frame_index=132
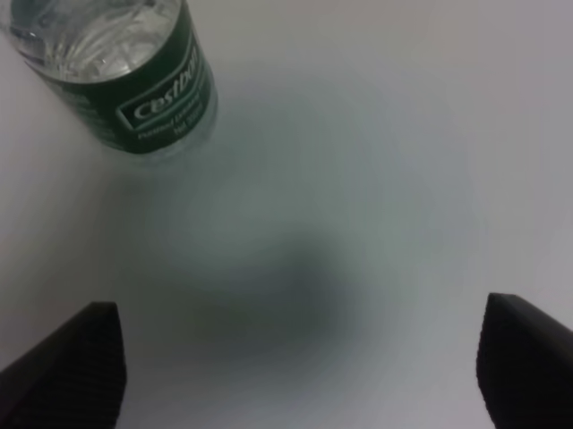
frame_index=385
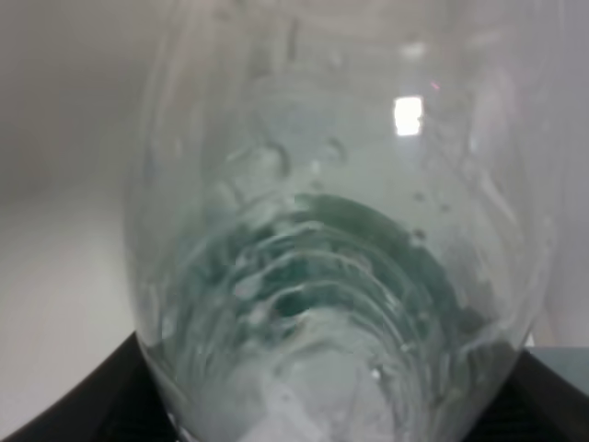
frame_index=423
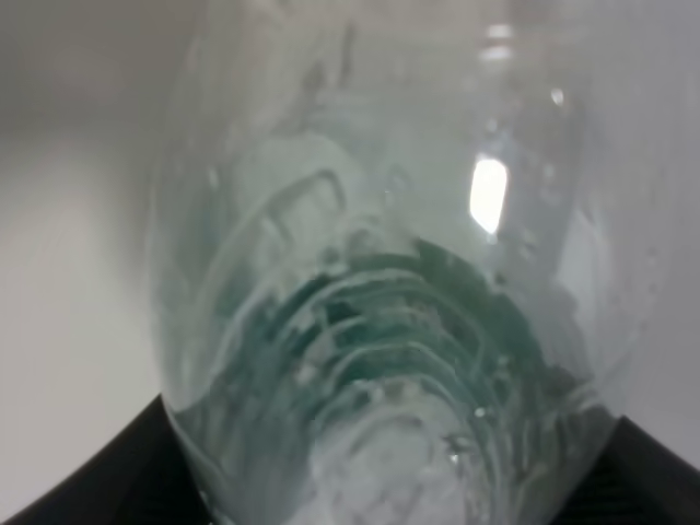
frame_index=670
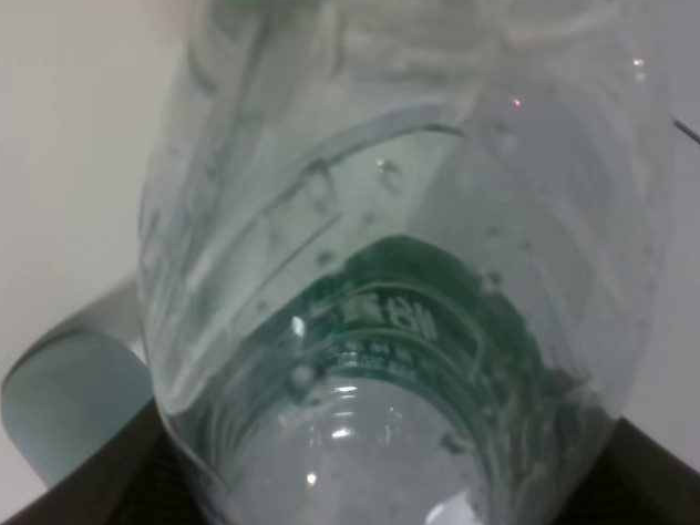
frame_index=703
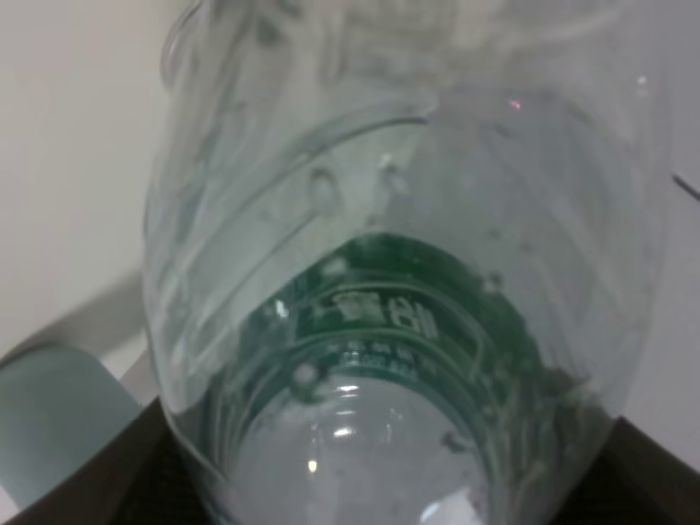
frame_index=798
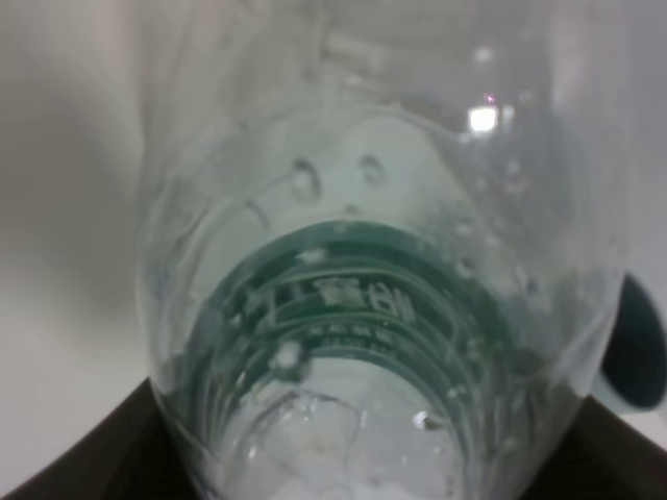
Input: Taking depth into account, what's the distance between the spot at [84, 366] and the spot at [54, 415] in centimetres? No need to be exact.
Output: 2 cm.
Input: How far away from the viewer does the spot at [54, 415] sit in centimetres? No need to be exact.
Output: 23 cm.
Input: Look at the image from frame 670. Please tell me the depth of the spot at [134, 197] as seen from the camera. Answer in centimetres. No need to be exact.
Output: 26 cm.
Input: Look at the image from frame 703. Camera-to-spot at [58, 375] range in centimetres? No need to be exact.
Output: 31 cm.
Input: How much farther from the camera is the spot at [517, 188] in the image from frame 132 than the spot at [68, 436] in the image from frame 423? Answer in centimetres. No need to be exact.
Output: 4 cm.
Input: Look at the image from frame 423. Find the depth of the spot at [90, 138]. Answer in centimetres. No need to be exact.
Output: 19 cm.
